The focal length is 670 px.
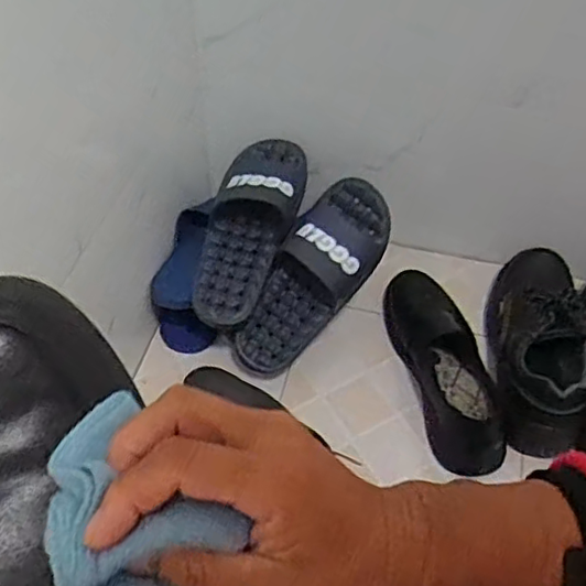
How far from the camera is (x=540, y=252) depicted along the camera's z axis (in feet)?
3.287

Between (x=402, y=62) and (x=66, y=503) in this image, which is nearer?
(x=66, y=503)

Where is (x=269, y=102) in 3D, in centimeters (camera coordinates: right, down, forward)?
(-3.4, -27.2, 94.5)

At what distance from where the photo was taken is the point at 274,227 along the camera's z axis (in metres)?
0.901

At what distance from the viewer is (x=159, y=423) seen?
0.854 ft

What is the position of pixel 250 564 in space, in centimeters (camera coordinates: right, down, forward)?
(-1.6, 9.9, 25.8)

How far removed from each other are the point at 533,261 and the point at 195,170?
1.696ft

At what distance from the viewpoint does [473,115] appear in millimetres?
891

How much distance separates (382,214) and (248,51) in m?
0.285

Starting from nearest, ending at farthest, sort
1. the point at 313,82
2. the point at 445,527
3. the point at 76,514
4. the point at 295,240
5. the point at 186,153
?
1. the point at 76,514
2. the point at 445,527
3. the point at 295,240
4. the point at 313,82
5. the point at 186,153

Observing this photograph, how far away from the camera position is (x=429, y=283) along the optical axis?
99.0 cm

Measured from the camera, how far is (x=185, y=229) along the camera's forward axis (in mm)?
972

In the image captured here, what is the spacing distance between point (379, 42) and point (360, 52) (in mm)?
30

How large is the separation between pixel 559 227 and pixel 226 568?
34.16 inches

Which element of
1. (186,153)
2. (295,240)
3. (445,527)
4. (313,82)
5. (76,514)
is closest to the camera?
(76,514)

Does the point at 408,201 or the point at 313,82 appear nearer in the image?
the point at 313,82

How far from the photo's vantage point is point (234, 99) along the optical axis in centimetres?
94.6

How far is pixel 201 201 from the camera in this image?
3.430 feet

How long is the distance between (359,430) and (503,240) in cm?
37.1

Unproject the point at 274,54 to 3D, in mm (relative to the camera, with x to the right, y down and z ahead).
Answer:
(-24, -321, 885)

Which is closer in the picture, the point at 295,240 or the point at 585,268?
the point at 295,240

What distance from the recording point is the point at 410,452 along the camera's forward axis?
2.871 ft

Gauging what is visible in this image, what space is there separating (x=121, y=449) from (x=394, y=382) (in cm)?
71.1
